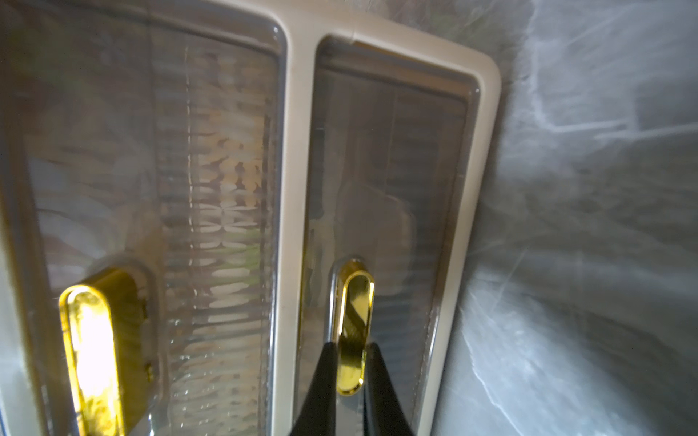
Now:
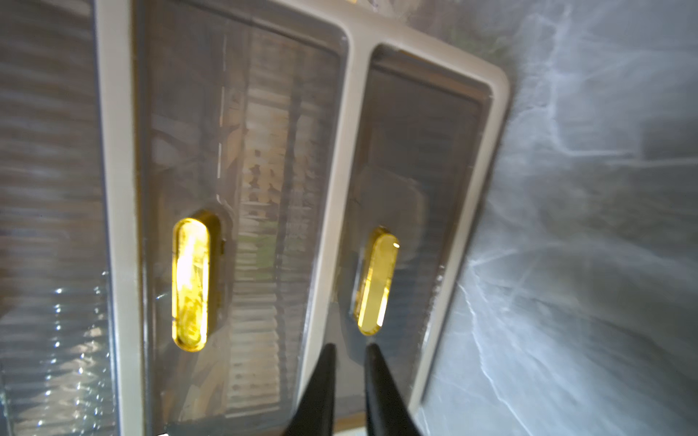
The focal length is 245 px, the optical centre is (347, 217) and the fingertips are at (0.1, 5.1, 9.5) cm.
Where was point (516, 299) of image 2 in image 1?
[505, 295]
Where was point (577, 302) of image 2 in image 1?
[570, 295]
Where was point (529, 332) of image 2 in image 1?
[521, 330]
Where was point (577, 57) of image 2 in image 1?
[559, 20]
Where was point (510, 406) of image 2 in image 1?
[505, 410]
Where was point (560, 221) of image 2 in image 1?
[548, 205]
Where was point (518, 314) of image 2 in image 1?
[508, 311]
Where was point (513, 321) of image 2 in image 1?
[503, 318]
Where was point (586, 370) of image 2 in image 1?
[584, 371]
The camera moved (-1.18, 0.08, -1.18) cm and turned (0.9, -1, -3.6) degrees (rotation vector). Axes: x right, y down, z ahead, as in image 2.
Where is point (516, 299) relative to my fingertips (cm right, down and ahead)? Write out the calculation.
In image 1: (505, 295)
Lens distortion: small, but non-square pixels can throw off triangulation
Estimated depth: about 11.3 cm
Right of the camera: about 7.8 cm
Down from the camera: about 3.5 cm
Offset = (right, down, depth) - fingertips = (7.8, 3.5, 11.3) - (0.1, 5.1, 9.5) = (7.7, -1.6, 1.8) cm
Between the fingers? no
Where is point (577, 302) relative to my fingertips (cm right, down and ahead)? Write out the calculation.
In image 1: (570, 295)
Lens distortion: small, but non-square pixels can throw off triangulation
Estimated depth: about 9.2 cm
Right of the camera: about 8.7 cm
Down from the camera: about 3.0 cm
Offset = (right, down, depth) - fingertips = (8.7, 3.0, 9.2) - (0.1, 5.1, 9.5) = (8.6, -2.1, -0.3) cm
Between the fingers? no
